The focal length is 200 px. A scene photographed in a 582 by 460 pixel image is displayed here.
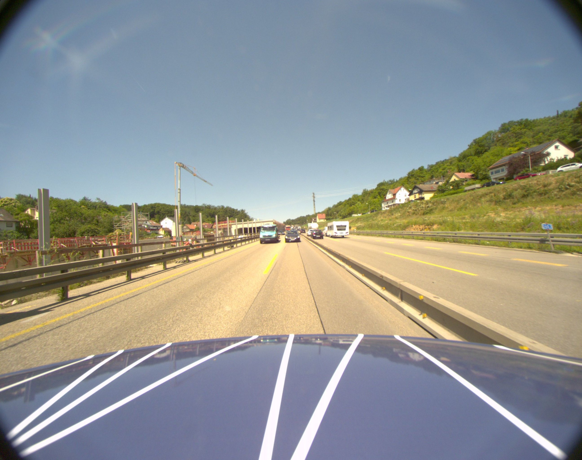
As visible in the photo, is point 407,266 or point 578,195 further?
point 578,195

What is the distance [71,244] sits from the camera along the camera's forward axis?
28.5 meters

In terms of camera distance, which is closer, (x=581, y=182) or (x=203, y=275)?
(x=203, y=275)

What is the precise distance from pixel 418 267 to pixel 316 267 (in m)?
4.06

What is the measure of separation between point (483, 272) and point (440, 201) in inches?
2143

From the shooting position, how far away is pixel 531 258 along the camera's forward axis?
30.7 ft

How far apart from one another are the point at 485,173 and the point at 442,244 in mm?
73401

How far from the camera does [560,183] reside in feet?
96.5

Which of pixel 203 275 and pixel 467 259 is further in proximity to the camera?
pixel 467 259

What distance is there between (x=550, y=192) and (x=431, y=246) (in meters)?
31.5

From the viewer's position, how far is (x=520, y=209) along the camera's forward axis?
100 ft

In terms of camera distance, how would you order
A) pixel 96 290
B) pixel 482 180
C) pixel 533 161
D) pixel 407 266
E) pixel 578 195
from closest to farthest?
1. pixel 96 290
2. pixel 407 266
3. pixel 578 195
4. pixel 533 161
5. pixel 482 180

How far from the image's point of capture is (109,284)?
7325mm

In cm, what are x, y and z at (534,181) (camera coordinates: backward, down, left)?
(-3364, -839, -3986)

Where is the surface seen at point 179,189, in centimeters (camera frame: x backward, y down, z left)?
(-7781, -1631, 4308)

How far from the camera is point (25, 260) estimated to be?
23764 mm

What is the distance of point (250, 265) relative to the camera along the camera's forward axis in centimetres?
996

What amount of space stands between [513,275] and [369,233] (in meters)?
28.7

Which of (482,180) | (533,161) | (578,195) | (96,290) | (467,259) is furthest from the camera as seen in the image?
(482,180)

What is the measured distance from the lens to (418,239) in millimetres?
20837

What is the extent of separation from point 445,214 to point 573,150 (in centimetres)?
4061

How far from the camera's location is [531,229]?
14697 millimetres

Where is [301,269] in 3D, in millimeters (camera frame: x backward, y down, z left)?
(-8473, 1537, -372)
